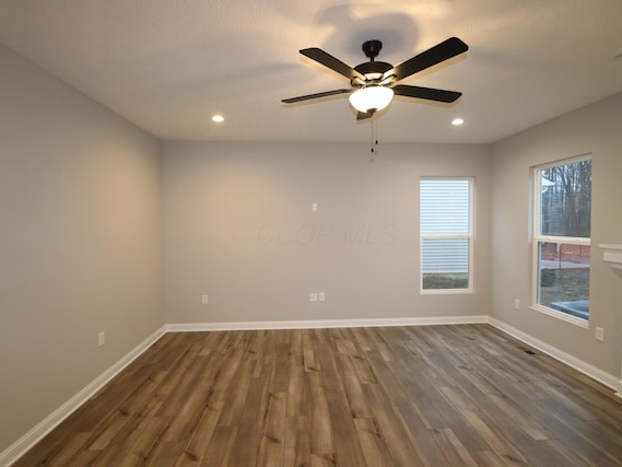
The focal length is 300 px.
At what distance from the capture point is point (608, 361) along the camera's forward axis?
262 cm

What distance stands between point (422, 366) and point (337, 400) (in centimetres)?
108

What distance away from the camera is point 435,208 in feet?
14.5

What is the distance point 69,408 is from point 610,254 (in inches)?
181

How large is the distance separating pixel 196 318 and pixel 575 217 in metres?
4.74

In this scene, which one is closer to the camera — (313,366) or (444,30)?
(444,30)

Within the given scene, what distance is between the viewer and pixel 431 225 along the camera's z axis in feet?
14.5

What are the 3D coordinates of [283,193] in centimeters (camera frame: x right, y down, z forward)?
(-38, -57, 430)

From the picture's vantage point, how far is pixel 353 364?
3146mm

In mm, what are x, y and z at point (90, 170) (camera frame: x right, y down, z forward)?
(-1954, -564, 2798)

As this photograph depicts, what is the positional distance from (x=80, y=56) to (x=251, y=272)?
2.88 m

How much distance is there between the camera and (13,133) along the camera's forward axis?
2.05 m

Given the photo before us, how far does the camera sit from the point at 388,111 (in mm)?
3068

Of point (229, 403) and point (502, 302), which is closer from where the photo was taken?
point (229, 403)

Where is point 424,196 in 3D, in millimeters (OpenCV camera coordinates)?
(1697, -553, 4423)

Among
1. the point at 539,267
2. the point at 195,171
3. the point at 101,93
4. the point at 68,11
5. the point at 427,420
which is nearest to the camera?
the point at 68,11

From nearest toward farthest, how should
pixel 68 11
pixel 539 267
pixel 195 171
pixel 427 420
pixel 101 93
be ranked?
pixel 68 11 → pixel 427 420 → pixel 101 93 → pixel 539 267 → pixel 195 171

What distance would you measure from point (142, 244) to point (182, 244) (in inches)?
23.8

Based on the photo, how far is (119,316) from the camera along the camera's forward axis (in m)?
3.21

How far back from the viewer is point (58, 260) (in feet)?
7.94

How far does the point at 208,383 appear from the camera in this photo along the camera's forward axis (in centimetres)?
286

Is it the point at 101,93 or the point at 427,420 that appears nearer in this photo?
the point at 427,420

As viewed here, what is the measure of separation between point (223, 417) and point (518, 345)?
3399 mm
